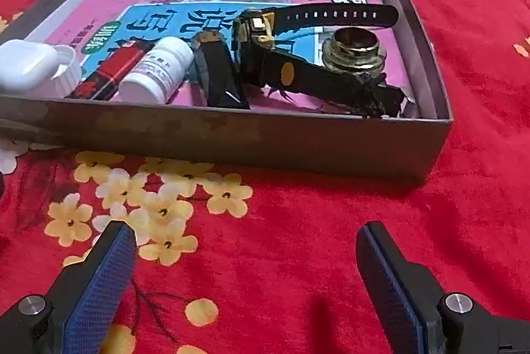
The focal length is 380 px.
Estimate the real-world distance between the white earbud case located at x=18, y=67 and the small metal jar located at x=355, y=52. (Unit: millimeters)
191 millimeters

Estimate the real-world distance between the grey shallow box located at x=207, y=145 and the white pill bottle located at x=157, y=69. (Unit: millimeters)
53 millimeters

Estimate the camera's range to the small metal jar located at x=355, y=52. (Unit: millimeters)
191 millimeters

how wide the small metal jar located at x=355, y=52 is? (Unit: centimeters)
3.6 centimeters

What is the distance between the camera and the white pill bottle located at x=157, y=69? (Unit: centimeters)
20.2 centimeters

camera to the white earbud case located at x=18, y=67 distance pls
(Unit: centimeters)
19.5 centimeters

